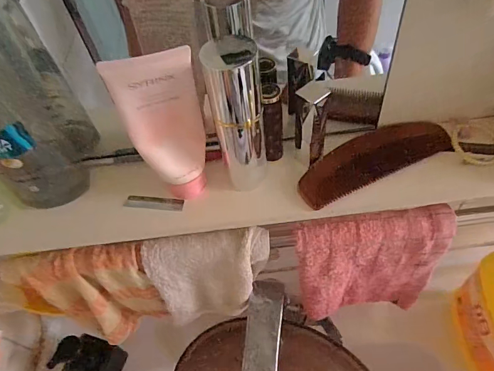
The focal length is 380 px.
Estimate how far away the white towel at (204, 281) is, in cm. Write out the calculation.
Endpoints: (140, 254), (269, 254)
Real span ≈ 15.3 cm
Apparent span = 269 − 140 = 129 px
Depth = focal length × real span / apparent span = 380 × 15.3 / 129 = 45.1 cm
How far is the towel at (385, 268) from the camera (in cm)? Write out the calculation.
Endpoints: (296, 250), (456, 230)
Real span ≈ 20.1 cm
Apparent span = √((456 − 296)² + (250 − 230)²) = 161 px
Depth = focal length × real span / apparent span = 380 × 20.1 / 161 = 47.4 cm
